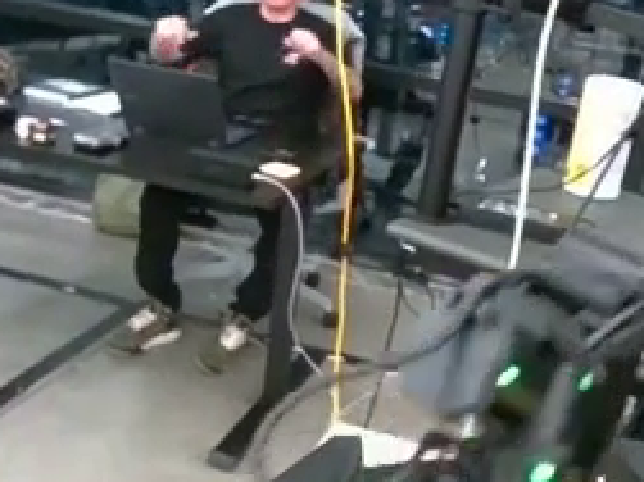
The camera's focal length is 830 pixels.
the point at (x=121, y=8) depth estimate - 12.4 feet
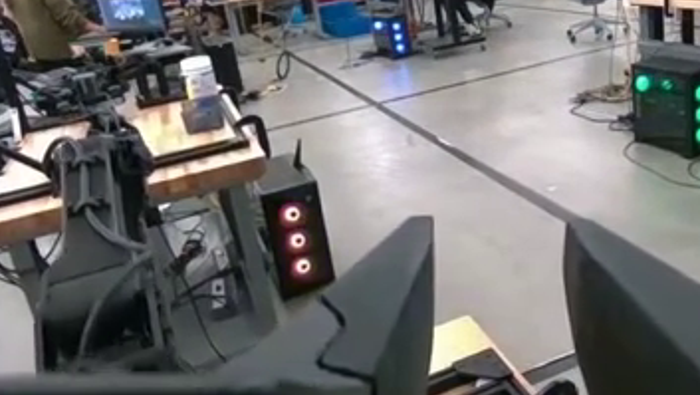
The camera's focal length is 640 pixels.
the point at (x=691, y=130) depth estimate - 10.3 feet
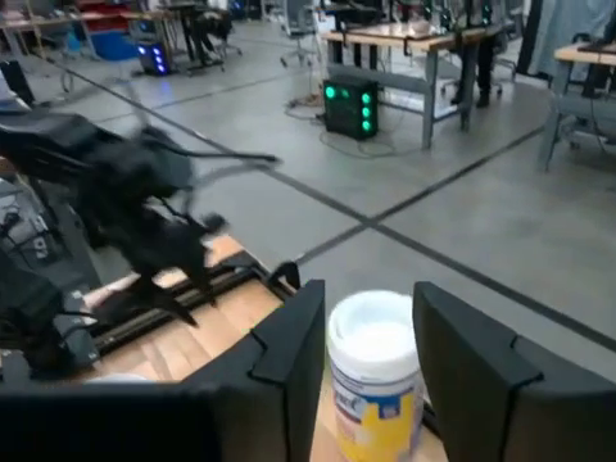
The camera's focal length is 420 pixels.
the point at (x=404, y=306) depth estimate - 1.5 feet
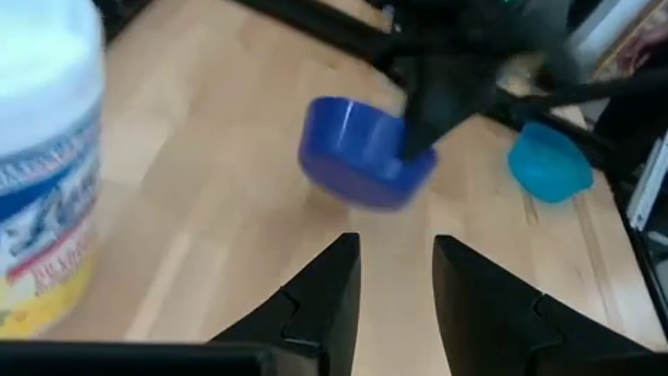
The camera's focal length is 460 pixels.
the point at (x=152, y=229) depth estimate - 1.2 feet
